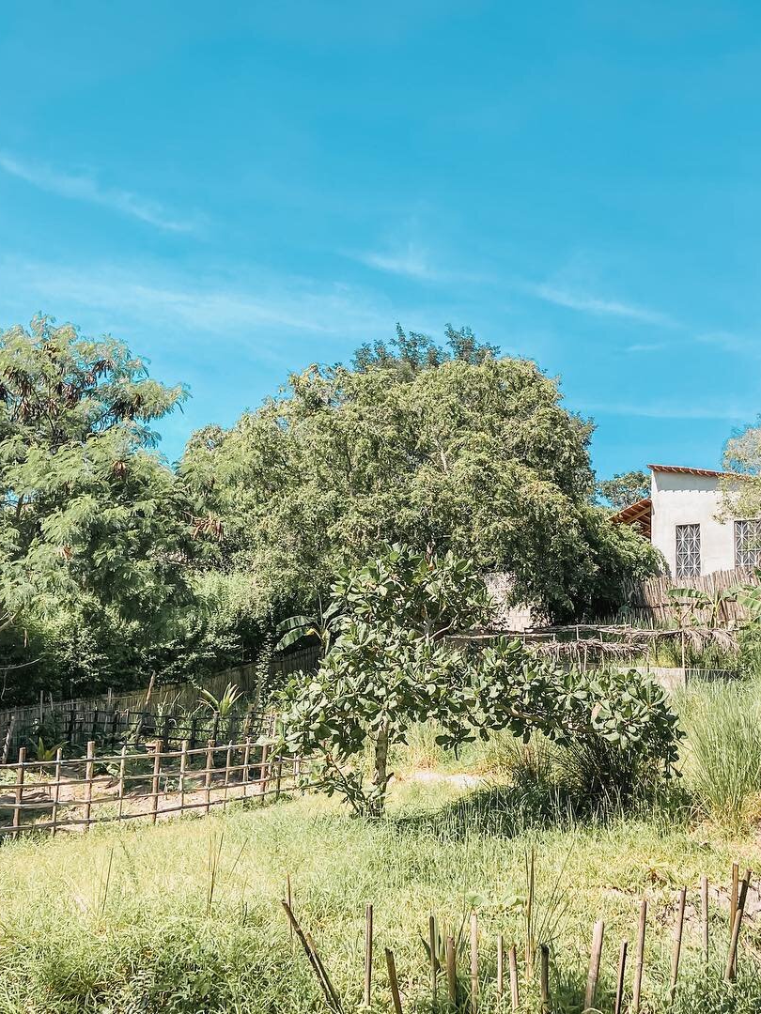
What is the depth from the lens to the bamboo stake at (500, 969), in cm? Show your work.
Edges: (500, 933), (499, 1003)
True size across the view ≈ 33.0 cm
Size in pixels = √((500 − 499)² + (1003 − 933)²) = 70 px
Focal length ≈ 870 px
Distance = focal length × true size ÷ size in pixels = 870 × 33.0 ÷ 70 = 410.1 cm
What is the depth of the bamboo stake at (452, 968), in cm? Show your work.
Edges: (450, 935), (452, 1010)
True size across the view ≈ 33.1 cm
Size in pixels = √((452 − 450)² + (1010 − 935)²) = 75 px
Distance = focal length × true size ÷ size in pixels = 870 × 33.1 ÷ 75 = 384.0 cm
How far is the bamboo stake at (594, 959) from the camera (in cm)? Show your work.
Edges: (599, 920), (589, 1010)
True size across the view ≈ 39.4 cm
Size in pixels = √((599 − 589)² + (1010 − 920)²) = 91 px
Distance = focal length × true size ÷ size in pixels = 870 × 39.4 ÷ 91 = 376.7 cm
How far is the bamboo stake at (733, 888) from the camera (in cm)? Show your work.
Edges: (736, 862), (733, 922)
True size across the view ≈ 31.8 cm
Size in pixels = √((736 − 733)² + (922 − 862)²) = 60 px
Distance = focal length × true size ÷ size in pixels = 870 × 31.8 ÷ 60 = 461.1 cm
